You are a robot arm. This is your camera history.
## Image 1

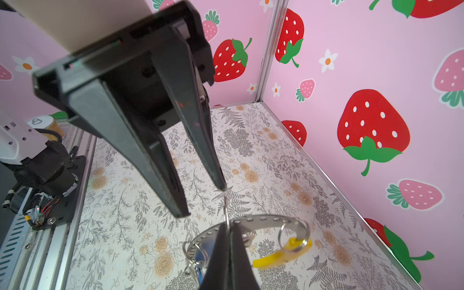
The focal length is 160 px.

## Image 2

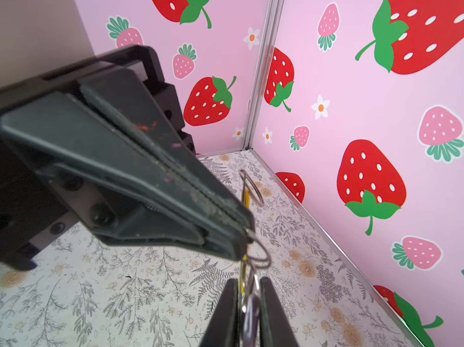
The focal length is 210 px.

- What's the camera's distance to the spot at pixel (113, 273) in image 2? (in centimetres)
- roughly 47.2 centimetres
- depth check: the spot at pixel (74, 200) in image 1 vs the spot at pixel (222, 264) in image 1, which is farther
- the spot at pixel (74, 200) in image 1
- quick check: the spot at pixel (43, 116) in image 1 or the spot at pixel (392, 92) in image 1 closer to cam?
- the spot at pixel (392, 92) in image 1
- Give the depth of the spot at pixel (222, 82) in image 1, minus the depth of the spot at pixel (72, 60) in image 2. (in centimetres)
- 67.7 centimetres
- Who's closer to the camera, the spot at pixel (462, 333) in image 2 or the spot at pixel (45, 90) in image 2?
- the spot at pixel (45, 90) in image 2
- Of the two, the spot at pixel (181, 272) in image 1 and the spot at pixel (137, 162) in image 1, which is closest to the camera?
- the spot at pixel (137, 162) in image 1
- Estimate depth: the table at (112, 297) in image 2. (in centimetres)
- roughly 43.8 centimetres
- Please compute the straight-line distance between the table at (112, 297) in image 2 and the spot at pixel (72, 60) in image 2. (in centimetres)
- roughly 46.4 centimetres
